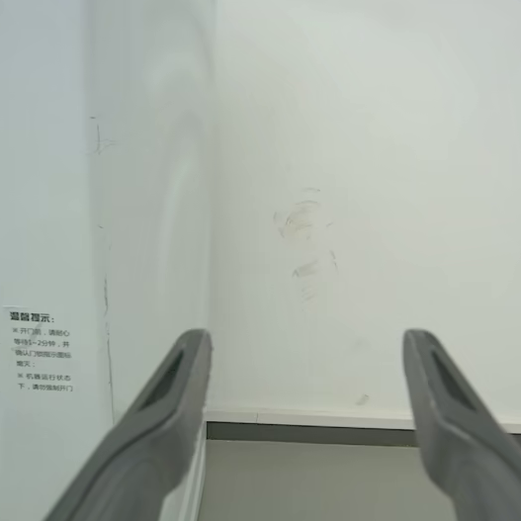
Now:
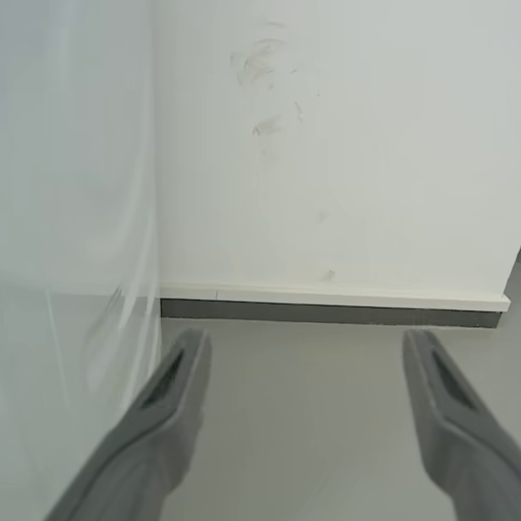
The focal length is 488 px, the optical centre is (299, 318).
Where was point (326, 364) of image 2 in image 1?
[363, 487]
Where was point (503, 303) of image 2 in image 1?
out of view
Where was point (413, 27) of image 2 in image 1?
[431, 189]
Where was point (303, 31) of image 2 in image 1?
[337, 195]
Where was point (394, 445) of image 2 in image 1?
out of view
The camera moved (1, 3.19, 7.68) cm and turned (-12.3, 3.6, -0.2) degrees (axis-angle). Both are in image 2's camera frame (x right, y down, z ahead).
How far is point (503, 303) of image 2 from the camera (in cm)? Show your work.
Match in image 1: out of view, so can't triangulate
Depth ≈ 99.6 cm
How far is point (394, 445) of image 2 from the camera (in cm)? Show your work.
Match in image 1: out of view, so can't triangulate
Depth ≈ 74.6 cm
